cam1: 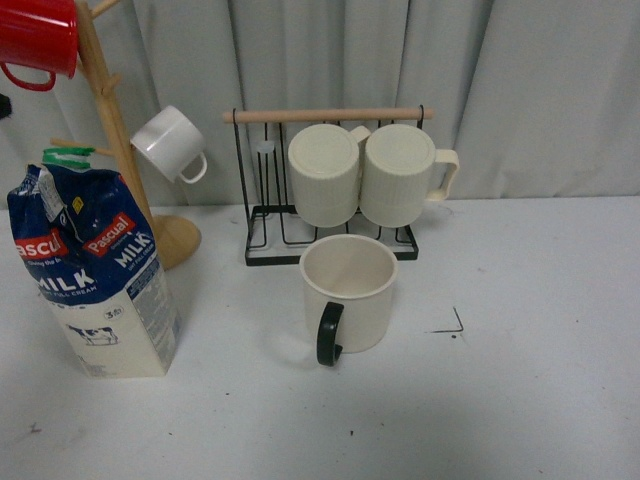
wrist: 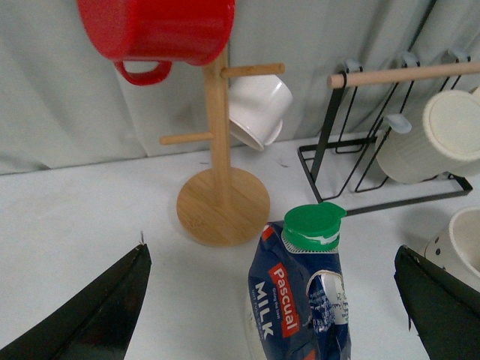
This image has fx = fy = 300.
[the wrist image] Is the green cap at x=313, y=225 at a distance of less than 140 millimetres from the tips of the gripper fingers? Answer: yes
